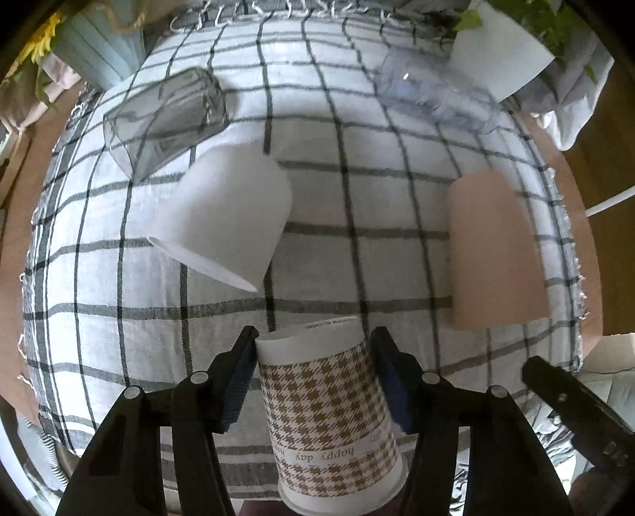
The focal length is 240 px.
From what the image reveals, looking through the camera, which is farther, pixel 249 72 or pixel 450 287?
pixel 249 72

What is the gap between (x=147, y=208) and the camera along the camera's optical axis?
0.154 meters

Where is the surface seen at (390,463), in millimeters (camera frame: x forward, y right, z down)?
(79, 34, 86)

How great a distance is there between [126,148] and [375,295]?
216 millimetres

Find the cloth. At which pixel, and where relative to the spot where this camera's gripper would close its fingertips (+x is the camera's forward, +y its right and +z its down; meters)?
[337, 199], offset (0.039, 0.017, -0.085)

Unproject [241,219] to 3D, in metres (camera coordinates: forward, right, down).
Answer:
(0.104, -0.033, -0.022)

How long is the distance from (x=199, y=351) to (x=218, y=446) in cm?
7.2

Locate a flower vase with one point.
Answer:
[95,44]

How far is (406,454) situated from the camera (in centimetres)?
13.8

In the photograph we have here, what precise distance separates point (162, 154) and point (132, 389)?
0.170m

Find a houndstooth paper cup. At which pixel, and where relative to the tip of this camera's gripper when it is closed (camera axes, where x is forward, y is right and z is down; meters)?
(331, 413), offset (-0.050, 0.007, 0.019)

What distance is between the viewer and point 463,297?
131 millimetres

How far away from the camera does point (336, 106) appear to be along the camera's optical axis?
7.39 inches

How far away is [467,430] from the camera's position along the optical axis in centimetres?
14.5

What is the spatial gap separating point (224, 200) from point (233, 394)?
0.265 feet

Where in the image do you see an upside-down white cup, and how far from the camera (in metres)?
(226,218), 0.100 metres

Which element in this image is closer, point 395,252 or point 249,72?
point 395,252

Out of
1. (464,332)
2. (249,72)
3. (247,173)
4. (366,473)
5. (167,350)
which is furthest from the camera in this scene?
(249,72)

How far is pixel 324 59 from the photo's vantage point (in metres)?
0.203

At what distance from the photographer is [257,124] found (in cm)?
17.5

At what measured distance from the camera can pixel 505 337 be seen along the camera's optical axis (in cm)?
16.4
